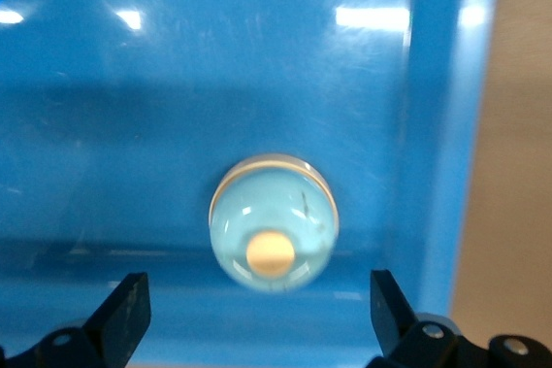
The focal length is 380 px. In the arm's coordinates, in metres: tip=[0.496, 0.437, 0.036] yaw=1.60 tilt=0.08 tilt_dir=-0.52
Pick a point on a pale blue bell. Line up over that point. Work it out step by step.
Pale blue bell: at (274, 221)
Going straight down, the gripper lands at: (259, 278)
Error right in the picture ≈ 0.007 m
Error up in the picture ≈ 0.025 m
Picture right, in the arm's axes = (cos(yaw), sin(yaw)) = (cos(1.60), sin(1.60)) = (-0.029, 1.000)
Picture up, in the arm's axes = (-sin(yaw), cos(yaw)) = (-1.000, -0.029)
Move = error right × picture right + error up × picture up = 0.007 × (-0.029, 1.000) + 0.025 × (-1.000, -0.029) = (-0.025, 0.006) m
Goal = tip + move = (0.496, 0.437) + (-0.025, 0.006) = (0.471, 0.443) m
Distance to move = √((-0.025)² + 0.006²) = 0.026 m
Already lined up (within 0.02 m)? 0.026 ≥ 0.02, so no
